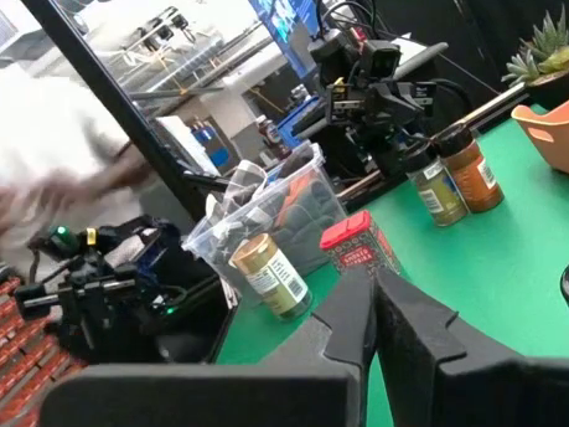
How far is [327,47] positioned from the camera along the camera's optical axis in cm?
59.3

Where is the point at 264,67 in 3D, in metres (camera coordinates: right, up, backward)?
(-0.179, 1.410, -3.927)

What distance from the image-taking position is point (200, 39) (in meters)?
3.927

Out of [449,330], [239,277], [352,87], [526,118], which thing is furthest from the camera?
[239,277]

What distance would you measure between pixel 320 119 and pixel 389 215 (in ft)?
0.697

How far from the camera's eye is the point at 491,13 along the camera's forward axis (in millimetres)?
1938

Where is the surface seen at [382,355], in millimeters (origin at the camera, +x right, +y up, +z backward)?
(22, -32, -87)

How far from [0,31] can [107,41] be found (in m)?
0.807

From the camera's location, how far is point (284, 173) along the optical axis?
0.758m

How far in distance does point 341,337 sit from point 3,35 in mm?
4200

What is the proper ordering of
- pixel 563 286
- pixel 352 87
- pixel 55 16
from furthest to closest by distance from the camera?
pixel 55 16 > pixel 352 87 > pixel 563 286

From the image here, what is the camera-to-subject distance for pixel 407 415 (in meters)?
0.070

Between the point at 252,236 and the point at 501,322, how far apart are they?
397mm

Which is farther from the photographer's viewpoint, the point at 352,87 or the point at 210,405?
the point at 352,87

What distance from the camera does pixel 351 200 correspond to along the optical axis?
768 mm

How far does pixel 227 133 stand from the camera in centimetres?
419.1

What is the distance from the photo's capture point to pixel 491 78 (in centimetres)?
210.2

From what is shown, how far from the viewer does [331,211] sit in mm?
617

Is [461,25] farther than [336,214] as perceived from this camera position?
Yes

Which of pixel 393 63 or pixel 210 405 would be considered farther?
pixel 393 63

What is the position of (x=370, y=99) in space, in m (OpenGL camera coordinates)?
(0.122, 0.161, -0.558)

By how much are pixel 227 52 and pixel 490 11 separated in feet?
8.571

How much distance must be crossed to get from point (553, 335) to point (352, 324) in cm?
27.3
